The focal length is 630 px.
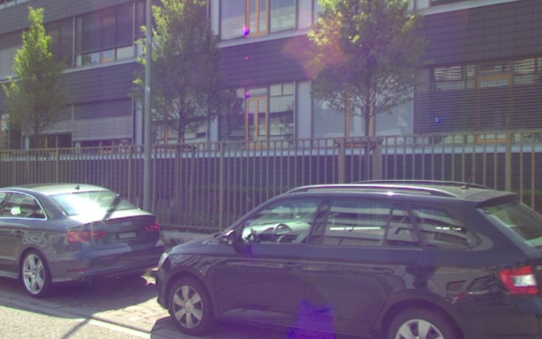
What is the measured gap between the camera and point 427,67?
1114 cm

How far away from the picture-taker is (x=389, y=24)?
10.8m

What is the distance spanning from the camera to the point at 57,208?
26.0 feet

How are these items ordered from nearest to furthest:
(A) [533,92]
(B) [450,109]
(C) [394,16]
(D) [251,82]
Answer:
1. (C) [394,16]
2. (A) [533,92]
3. (B) [450,109]
4. (D) [251,82]

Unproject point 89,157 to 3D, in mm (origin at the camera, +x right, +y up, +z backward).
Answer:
(-3966, 254, -13709)

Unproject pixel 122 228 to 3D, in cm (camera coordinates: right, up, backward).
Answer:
(-192, -73, -811)

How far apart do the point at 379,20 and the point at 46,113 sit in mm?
10586

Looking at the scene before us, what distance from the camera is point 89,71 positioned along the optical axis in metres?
26.7

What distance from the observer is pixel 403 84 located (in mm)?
11390

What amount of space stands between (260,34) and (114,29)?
790cm

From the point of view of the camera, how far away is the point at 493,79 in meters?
17.1

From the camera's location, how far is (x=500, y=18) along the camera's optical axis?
16.6 metres

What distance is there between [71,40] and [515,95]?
63.7 feet

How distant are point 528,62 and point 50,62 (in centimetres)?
1290

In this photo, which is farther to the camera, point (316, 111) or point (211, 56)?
point (316, 111)

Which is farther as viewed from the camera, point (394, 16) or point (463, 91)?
point (463, 91)

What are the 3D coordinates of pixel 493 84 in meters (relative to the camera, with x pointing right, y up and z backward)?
(5.82, 2.18, -16.88)

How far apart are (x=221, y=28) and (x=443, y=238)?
1089cm

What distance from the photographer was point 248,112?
2202cm

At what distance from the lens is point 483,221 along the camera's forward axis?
4.70 m

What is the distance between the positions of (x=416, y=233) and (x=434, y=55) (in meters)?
6.61

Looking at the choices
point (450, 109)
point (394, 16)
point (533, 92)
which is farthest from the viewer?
point (450, 109)

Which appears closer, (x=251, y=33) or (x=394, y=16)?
(x=394, y=16)
